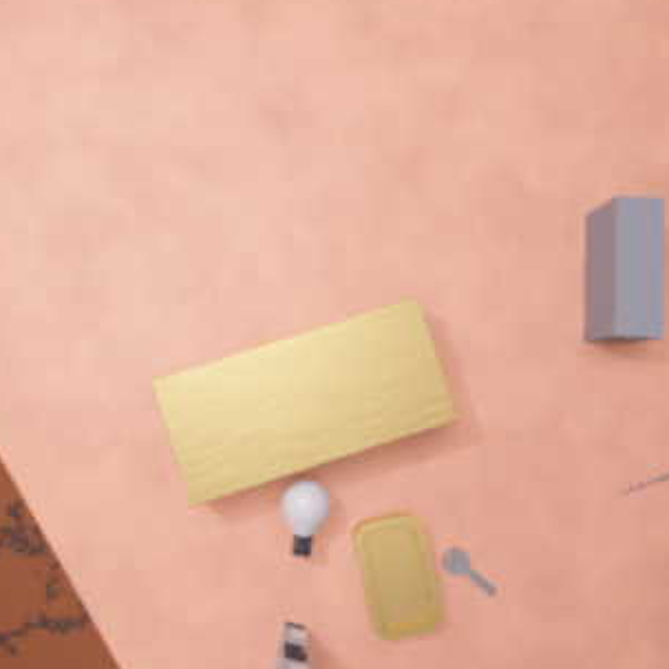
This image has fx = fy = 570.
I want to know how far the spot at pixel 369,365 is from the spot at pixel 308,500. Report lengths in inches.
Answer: 4 inches
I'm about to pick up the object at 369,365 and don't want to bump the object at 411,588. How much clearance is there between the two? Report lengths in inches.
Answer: 2 inches
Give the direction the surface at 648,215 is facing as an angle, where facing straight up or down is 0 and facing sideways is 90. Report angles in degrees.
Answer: 0 deg
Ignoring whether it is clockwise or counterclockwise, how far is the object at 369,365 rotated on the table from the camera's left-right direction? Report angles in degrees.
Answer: 18 deg
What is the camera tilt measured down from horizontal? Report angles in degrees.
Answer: 82 deg
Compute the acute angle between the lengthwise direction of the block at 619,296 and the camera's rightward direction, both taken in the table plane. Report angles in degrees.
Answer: 88 deg
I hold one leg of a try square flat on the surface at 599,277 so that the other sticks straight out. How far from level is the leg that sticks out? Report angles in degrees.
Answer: 0 deg
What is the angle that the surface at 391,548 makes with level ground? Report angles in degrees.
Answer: 0 deg
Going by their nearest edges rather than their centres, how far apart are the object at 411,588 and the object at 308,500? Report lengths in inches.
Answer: 1 inch
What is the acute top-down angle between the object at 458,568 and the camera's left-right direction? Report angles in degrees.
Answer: 40 deg
